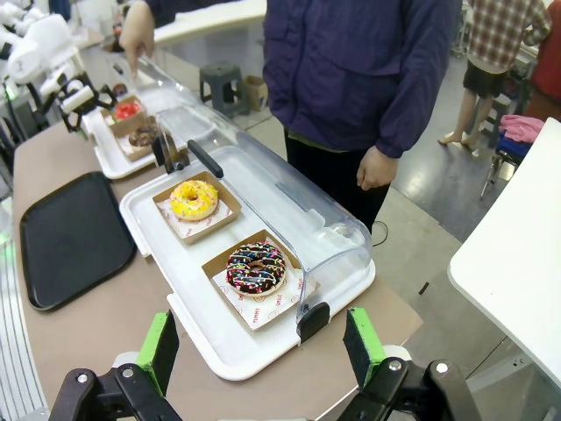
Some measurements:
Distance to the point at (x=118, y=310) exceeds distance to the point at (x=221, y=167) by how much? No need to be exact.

8 centimetres

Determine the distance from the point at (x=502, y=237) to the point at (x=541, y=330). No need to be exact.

23 centimetres

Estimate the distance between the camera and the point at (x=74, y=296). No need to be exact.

48 centimetres

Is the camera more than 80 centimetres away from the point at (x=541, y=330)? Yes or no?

No

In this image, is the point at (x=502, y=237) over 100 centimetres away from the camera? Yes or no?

No

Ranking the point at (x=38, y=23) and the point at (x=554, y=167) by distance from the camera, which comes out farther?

The point at (x=554, y=167)

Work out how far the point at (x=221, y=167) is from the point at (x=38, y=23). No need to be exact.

58 centimetres

